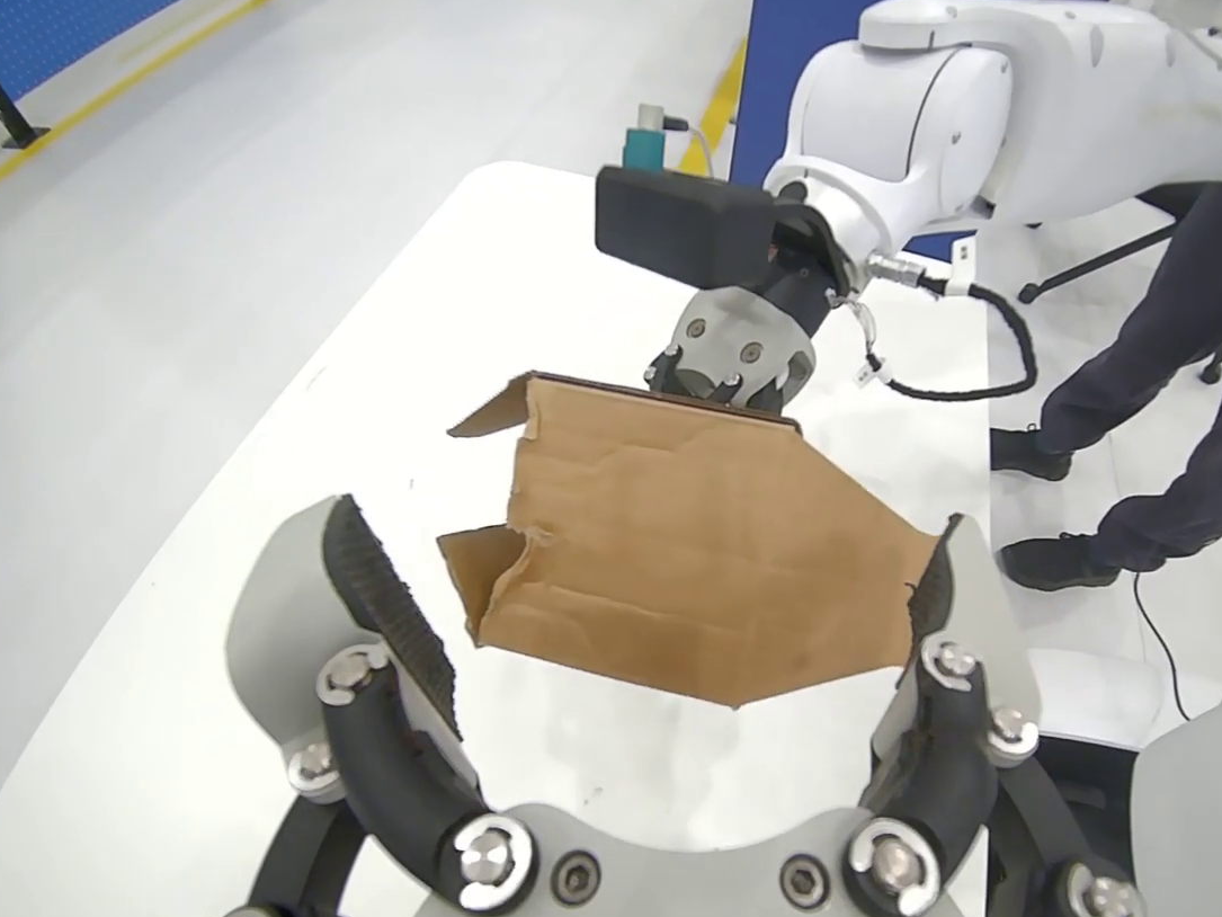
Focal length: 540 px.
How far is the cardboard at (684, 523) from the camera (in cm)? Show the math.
Real size ~ 8.0 cm
Endpoints: (646, 685), (713, 405)
Size in the image = sqrt((713 - 646)**2 + (685 - 405)**2) = 288 px
Depth = focal length * real size / size in the image = 540 * 8.0 / 288 = 15.0 cm
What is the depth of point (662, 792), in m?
0.323
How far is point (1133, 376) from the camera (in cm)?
94.4
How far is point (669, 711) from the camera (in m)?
0.347
